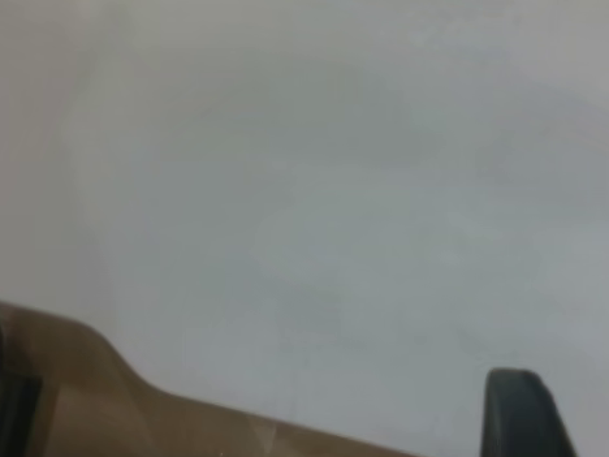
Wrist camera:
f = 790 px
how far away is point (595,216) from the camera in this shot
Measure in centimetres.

Around 41.8 centimetres.

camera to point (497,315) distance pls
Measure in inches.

Its depth is about 16.1 inches.

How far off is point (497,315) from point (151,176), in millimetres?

203 millimetres or so.

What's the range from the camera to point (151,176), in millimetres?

That's 444 millimetres.

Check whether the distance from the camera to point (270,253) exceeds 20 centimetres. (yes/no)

yes

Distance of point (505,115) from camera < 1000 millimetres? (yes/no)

yes

